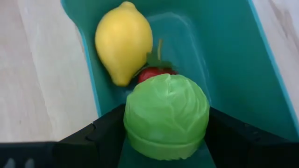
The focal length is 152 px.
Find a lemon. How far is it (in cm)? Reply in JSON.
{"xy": [124, 42], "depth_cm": 10.4}
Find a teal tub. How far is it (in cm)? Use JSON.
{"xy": [243, 70], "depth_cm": 9.6}
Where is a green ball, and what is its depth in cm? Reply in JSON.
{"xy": [166, 116], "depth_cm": 7.0}
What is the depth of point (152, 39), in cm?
11.7
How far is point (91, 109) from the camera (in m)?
0.133
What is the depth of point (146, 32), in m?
0.110
